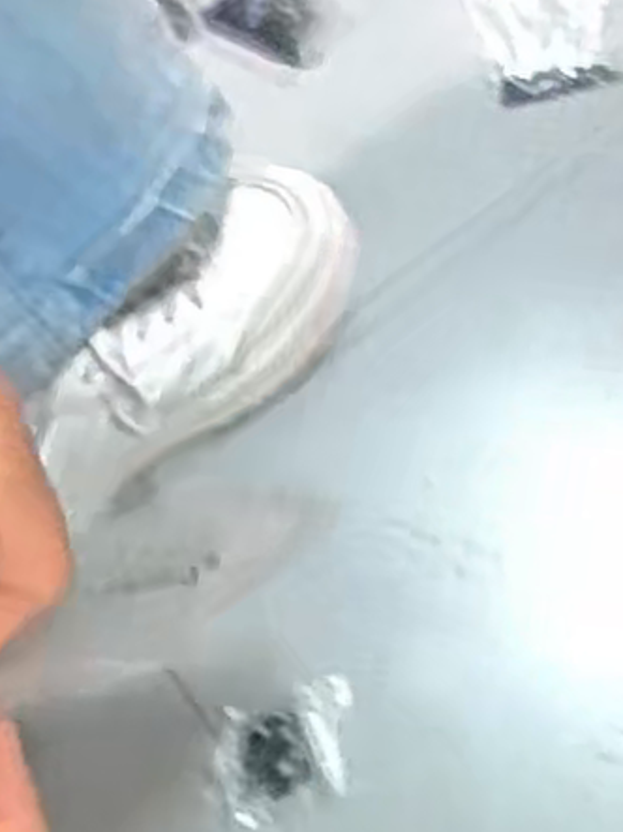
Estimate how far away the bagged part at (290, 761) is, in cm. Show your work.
Endpoints: (346, 680), (235, 822)
True span ≈ 7.5 cm
Span in pixels = √((346 - 235)² + (822 - 680)²) = 180 px
Focal length ≈ 1380 px
Distance from the camera = focal length · true span / span in pixels = 1380 · 7.5 / 180 = 57.5 cm
